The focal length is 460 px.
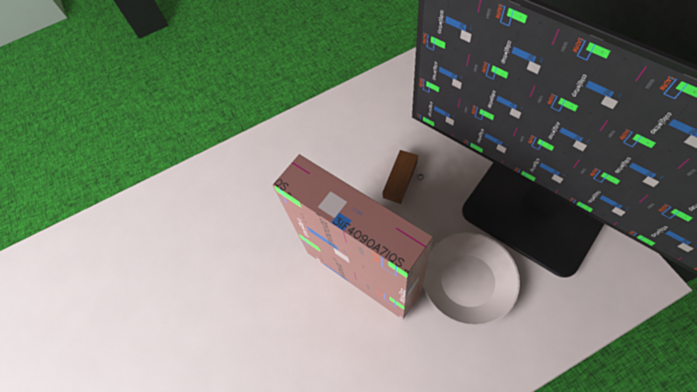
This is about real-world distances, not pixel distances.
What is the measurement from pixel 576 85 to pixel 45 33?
96.90 inches

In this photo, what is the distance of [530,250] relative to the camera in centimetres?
80.6

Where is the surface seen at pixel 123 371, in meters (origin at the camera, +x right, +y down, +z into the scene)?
(-0.382, 0.298, 0.788)

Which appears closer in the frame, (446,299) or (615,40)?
(615,40)

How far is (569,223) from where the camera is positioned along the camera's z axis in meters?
0.821

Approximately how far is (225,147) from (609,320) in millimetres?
776

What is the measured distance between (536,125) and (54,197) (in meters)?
1.814

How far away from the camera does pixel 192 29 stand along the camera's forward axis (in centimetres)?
212.7

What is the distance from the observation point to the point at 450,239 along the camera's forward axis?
81.5 centimetres

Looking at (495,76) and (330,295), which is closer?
(495,76)

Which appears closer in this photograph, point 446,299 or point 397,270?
point 397,270

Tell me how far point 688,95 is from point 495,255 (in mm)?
398

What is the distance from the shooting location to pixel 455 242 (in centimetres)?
81.7

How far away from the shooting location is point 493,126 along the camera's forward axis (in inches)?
28.29

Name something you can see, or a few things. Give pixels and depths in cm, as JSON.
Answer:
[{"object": "plate", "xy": [471, 279], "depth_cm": 80.0}, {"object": "box", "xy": [355, 235], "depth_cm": 56.1}, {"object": "block", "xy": [400, 176], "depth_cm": 87.2}, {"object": "monitor", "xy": [562, 127], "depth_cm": 62.8}]

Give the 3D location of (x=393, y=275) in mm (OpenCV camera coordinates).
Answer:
(56, 100, 581)

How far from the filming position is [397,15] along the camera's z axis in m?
2.054

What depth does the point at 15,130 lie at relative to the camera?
6.441ft
